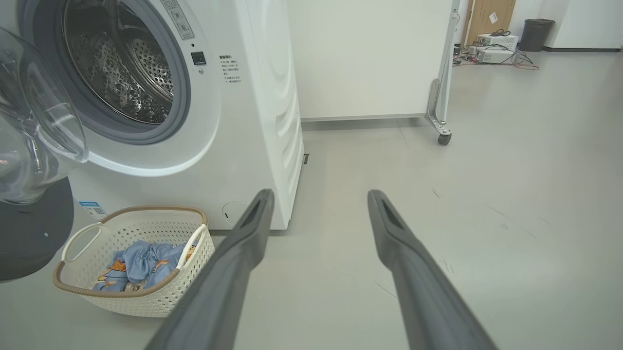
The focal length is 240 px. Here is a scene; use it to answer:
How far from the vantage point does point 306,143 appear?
3.604 feet

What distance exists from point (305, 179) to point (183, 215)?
43.1 centimetres

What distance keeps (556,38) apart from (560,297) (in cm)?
286.3

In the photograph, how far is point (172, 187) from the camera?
578mm

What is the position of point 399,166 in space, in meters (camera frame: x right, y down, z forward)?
(0.335, -0.095, 0.893)

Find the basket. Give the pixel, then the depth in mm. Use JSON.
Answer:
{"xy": [126, 301], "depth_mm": 446}

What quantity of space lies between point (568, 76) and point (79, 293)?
2739mm

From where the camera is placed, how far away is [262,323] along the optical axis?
491mm

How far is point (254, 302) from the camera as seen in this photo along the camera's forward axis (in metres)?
0.529

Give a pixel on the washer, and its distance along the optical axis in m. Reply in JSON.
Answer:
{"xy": [253, 97], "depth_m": 0.434}

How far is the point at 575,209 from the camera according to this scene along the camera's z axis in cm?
64.3

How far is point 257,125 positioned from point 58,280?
0.495 meters

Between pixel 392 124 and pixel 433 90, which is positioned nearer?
pixel 433 90

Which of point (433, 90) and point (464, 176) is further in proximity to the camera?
point (433, 90)

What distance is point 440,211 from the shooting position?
2.274ft

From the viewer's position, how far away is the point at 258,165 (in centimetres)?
52.2

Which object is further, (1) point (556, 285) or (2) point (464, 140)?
(2) point (464, 140)

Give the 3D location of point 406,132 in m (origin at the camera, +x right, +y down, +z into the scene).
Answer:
(0.446, -0.275, 1.103)

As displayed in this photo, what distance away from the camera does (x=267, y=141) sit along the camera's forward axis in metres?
0.492
